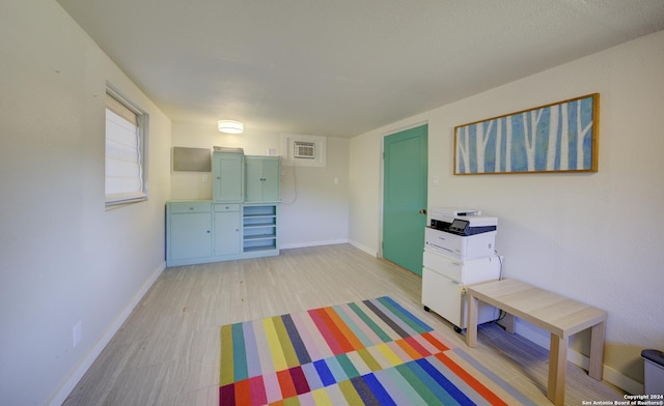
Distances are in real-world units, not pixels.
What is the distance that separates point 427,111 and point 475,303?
2.25 meters

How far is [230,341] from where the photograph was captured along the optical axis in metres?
1.92

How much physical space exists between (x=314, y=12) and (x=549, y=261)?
2.42m

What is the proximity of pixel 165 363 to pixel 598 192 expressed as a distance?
3.17m

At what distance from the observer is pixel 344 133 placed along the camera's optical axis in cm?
452

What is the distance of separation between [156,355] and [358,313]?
63.9 inches

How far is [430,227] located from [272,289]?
1888 millimetres

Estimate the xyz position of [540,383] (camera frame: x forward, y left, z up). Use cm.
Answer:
(156, -132, -115)

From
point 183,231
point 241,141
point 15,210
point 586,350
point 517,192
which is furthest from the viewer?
point 241,141

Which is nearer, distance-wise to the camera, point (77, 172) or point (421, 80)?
point (77, 172)

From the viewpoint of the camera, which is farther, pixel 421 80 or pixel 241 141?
pixel 241 141

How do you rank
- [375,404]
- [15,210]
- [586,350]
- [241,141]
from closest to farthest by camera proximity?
[15,210], [375,404], [586,350], [241,141]

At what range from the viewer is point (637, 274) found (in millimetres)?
1520

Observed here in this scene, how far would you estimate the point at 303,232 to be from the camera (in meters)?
4.84

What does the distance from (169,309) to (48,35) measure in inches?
86.6

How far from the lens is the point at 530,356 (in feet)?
5.99

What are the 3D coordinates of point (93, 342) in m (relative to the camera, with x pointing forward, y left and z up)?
(1.70, 1.65, -0.96)

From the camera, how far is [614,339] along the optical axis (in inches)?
62.6

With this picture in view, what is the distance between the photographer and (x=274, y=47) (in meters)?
1.70

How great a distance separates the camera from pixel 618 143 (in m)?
1.58

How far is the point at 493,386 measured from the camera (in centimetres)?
152

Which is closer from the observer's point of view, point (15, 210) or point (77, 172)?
point (15, 210)

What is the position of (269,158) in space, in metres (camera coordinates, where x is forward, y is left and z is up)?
(4.13, 1.05, 0.74)
